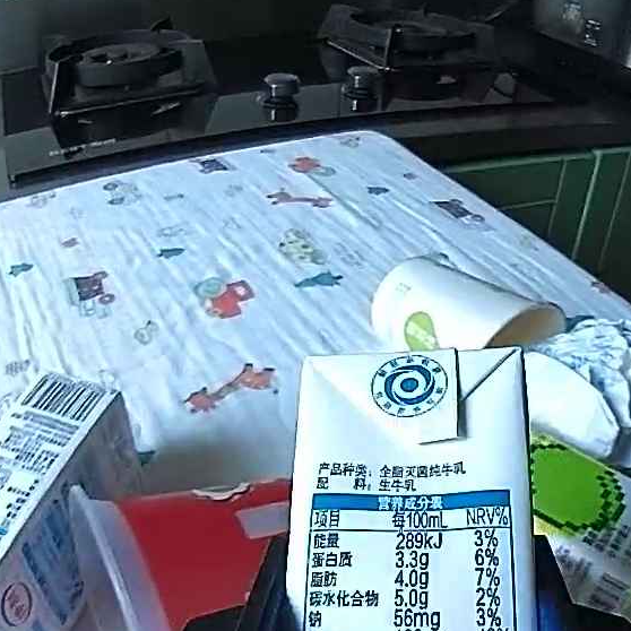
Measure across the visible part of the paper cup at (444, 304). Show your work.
Physical size ≈ 9.3 cm
Endpoints: (372, 304), (549, 304)
Size in the image = 549 − 372 = 177 px
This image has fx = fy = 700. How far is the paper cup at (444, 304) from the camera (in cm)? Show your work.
Depth = focal length × physical size / size in the image = 700 × 9.3 / 177 = 36.8 cm
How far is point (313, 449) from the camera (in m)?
0.117
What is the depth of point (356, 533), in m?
0.109
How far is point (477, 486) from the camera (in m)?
0.111
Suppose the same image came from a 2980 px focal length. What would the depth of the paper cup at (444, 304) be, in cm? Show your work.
Depth = focal length × physical size / size in the image = 2980 × 9.3 / 177 = 156.6 cm
